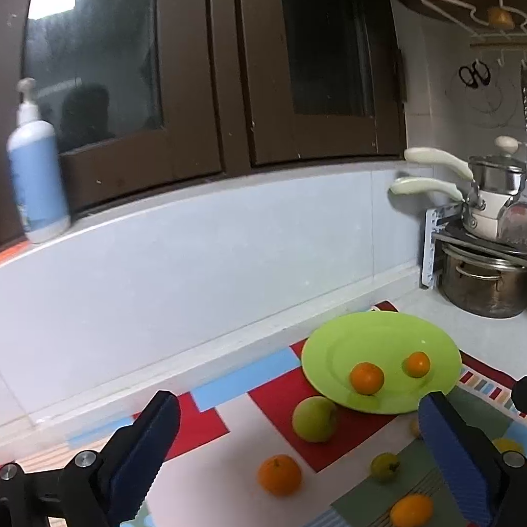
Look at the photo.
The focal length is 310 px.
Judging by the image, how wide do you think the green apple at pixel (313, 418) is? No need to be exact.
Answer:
48 mm.
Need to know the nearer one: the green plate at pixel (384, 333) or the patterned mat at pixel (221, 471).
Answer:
The patterned mat.
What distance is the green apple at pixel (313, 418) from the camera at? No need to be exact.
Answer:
302 mm.
